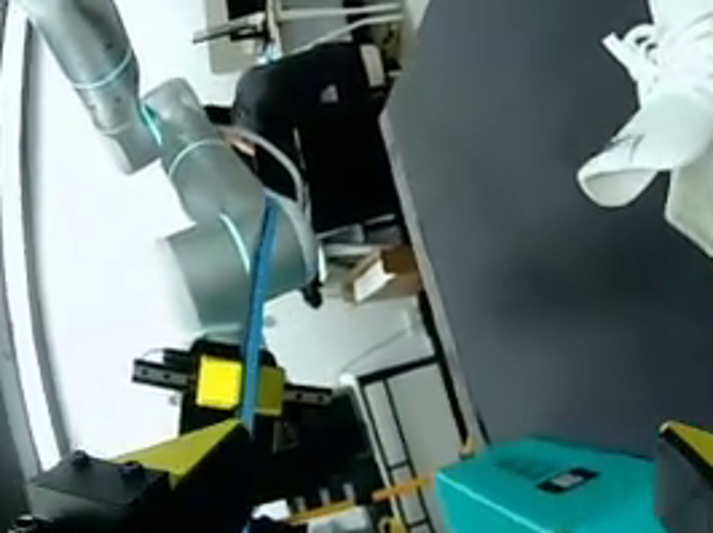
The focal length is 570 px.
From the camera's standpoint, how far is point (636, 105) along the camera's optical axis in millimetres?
421

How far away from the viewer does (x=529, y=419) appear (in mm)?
791

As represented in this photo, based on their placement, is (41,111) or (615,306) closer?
(615,306)

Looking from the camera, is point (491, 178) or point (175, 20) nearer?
point (491, 178)

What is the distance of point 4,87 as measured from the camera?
2.945 metres

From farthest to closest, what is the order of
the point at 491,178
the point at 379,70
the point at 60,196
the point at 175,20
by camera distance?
the point at 175,20, the point at 60,196, the point at 379,70, the point at 491,178

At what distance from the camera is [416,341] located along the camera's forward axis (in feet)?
11.234

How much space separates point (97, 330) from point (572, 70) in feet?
10.599

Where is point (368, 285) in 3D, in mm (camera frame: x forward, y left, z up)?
(3057, -64, -101)

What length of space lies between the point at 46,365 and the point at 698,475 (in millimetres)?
3578

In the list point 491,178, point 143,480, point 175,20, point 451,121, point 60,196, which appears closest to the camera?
point 143,480

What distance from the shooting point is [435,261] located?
1044mm

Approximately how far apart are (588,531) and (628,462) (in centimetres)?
14.4

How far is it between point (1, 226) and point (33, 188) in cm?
45.6

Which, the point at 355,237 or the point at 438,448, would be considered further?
the point at 438,448

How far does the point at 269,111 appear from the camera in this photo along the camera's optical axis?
232.8cm

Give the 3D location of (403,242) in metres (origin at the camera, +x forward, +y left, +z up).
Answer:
(2.802, -0.232, 0.119)

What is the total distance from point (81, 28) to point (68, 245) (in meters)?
3.052

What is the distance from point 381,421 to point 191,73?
251.2cm

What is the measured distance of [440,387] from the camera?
333.0 centimetres

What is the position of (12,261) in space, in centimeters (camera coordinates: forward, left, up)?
(282.2, 199.3, -1.2)

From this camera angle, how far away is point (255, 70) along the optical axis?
2.435 m

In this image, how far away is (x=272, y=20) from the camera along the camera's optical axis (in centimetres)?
312.0
